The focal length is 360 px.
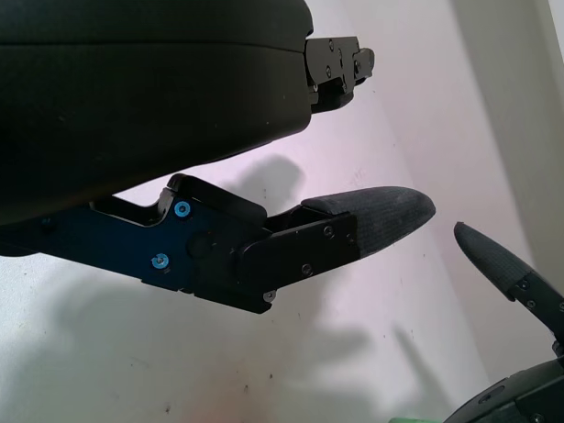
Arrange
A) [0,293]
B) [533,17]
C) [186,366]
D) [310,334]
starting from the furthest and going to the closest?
[533,17] > [310,334] > [186,366] > [0,293]

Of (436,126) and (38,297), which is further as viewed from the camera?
(436,126)

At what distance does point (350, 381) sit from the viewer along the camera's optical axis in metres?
0.360

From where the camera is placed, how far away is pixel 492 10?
0.516 m

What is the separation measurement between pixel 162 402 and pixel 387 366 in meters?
0.305

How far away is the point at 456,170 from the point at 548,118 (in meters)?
0.149

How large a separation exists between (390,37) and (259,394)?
551 millimetres

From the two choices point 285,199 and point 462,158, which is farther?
point 462,158

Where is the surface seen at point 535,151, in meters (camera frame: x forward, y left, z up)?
(0.572, -0.405, 0.096)

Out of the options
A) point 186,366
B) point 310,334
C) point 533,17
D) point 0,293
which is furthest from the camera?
point 533,17

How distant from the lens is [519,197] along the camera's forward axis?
0.609 m

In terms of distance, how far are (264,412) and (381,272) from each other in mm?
258

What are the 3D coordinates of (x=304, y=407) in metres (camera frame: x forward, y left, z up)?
(0.296, -0.018, -0.161)

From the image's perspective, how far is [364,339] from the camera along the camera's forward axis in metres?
0.399

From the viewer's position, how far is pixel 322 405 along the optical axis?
316 millimetres

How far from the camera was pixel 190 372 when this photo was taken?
0.222 metres

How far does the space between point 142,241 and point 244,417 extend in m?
0.216

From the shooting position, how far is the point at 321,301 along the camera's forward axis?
0.349m

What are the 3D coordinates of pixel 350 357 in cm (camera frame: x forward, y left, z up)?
(37.0, -7.0, -14.9)

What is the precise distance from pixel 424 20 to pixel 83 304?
1.958 feet

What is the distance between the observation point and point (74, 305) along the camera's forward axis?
0.180 metres

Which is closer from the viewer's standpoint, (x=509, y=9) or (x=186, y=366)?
(x=186, y=366)

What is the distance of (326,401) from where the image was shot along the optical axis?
322 mm
